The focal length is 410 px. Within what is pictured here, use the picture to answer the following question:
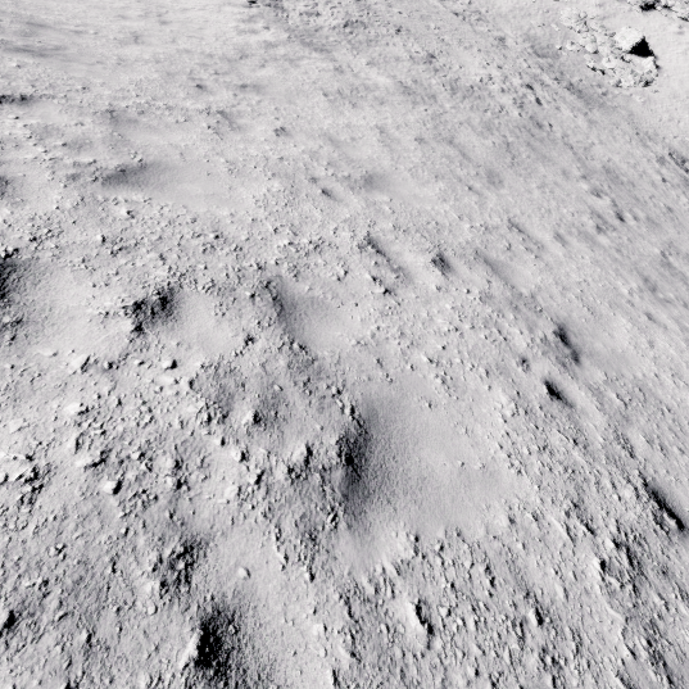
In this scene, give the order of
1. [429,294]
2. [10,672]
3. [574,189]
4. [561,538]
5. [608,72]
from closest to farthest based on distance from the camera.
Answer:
[10,672] → [561,538] → [429,294] → [574,189] → [608,72]

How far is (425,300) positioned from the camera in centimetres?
505

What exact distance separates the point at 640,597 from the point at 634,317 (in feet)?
17.7

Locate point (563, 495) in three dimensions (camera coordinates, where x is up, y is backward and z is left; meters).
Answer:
(-1.27, -3.51, -1.82)

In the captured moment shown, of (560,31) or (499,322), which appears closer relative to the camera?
(499,322)

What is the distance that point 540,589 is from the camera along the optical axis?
275cm

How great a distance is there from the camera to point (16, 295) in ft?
8.99

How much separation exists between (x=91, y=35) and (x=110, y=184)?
6.56 m

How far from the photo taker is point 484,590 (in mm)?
2562

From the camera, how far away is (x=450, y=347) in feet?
14.8

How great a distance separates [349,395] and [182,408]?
1.32 m

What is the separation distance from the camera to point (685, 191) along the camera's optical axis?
1827 cm

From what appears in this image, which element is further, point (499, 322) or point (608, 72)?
point (608, 72)

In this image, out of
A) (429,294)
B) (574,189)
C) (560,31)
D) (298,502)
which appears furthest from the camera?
(560,31)

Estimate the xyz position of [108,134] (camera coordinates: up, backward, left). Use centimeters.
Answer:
(273, -523, 308)

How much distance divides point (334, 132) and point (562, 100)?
60.1ft

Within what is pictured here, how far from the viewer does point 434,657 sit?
2.15 meters

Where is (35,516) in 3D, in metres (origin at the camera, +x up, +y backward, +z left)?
(-0.81, -1.84, 1.46)

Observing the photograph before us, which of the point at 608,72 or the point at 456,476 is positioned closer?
the point at 456,476

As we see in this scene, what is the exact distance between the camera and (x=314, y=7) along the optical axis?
17195 millimetres

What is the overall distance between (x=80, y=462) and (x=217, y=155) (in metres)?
5.19

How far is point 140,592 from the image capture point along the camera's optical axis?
181 centimetres

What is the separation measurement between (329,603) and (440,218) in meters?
6.58
